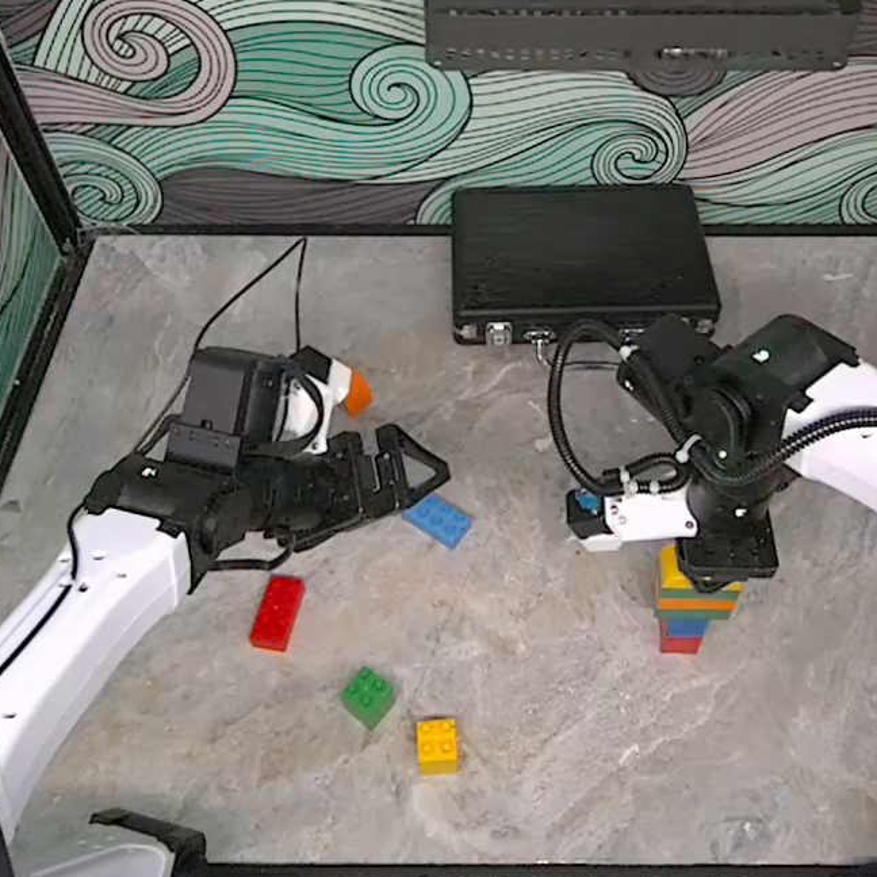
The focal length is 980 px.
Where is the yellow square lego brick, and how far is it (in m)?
(437, 742), 0.807 m
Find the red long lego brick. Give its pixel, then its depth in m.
(283, 597), 0.909 m
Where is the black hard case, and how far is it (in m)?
(523, 263), 1.134 m
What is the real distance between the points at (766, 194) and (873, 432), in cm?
75.5
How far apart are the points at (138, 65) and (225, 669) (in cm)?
65.5
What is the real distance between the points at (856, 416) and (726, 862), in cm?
45.1
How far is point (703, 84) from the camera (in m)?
1.13
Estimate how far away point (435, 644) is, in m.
0.90
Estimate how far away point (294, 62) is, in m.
1.10
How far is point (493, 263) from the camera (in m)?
1.12
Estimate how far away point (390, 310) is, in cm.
115.5
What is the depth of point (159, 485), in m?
0.59
